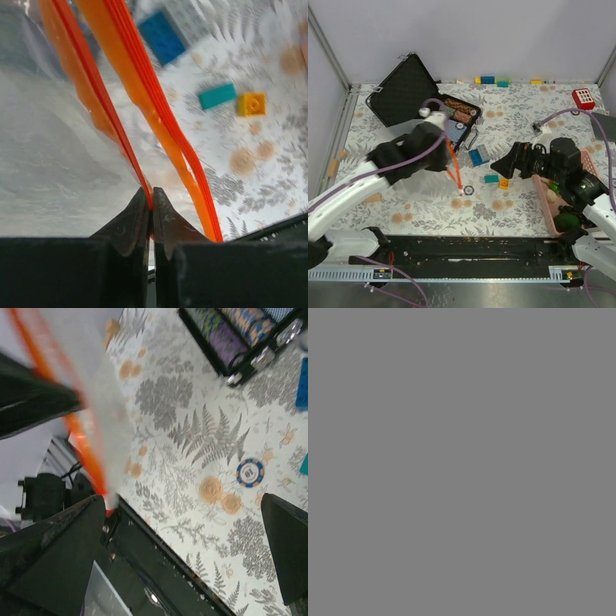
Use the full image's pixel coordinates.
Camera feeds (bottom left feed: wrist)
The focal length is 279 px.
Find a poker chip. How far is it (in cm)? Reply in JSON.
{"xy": [250, 472], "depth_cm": 37.3}
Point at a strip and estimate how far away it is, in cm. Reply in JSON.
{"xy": [83, 443], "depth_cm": 26.3}
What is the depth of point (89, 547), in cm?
12.4
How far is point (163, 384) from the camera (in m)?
0.523
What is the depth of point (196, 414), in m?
0.456
